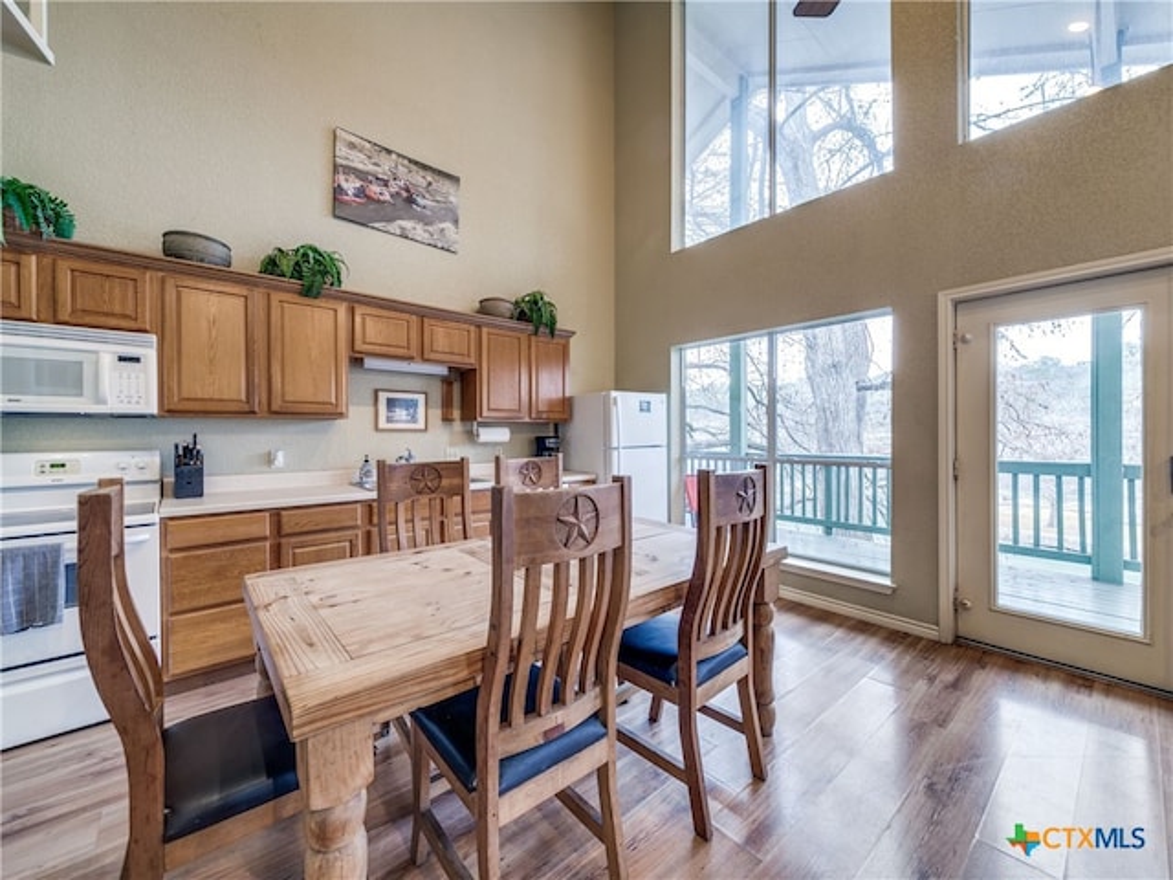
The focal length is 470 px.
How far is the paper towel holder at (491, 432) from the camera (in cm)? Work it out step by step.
Edge pixels: (472, 432), (511, 435)
Physical size: about 33.0 cm
Size in pixels = sqrt((511 - 472)^2 + (435 - 432)^2) = 39 px
Distance = focal length * physical size / size in pixels = 470 * 33.0 / 39 = 397.7 cm
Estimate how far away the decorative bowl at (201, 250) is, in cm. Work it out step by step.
Edge pixels: (161, 241), (232, 254)
Physical size: about 38.6 cm
Size in pixels = sqrt((232 - 161)^2 + (254 - 241)^2) = 72 px
Distance = focal length * physical size / size in pixels = 470 * 38.6 / 72 = 252.0 cm
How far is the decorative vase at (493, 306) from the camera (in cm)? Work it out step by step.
Edge pixels: (478, 304), (515, 308)
Physical size: about 30.3 cm
Size in pixels = sqrt((515 - 478)^2 + (308 - 304)^2) = 37 px
Distance = focal length * physical size / size in pixels = 470 * 30.3 / 37 = 384.9 cm
